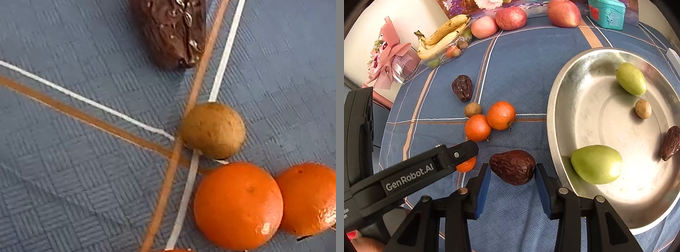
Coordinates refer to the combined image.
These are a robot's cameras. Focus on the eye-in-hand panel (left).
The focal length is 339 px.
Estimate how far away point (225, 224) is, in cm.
12.5
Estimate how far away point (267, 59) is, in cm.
17.3
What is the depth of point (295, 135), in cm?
16.9
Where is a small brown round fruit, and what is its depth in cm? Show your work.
Location: (213, 130)
Endpoints: (185, 115), (243, 144)
Size in the image = sqrt((243 - 185)^2 + (144 - 115)^2) = 65 px
True size: about 2.7 cm
Distance = focal length * true size / size in the image = 339 * 2.7 / 65 = 14.1 cm
